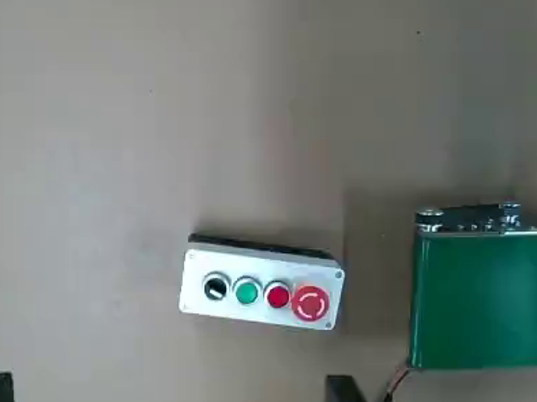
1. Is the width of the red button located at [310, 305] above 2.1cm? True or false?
true
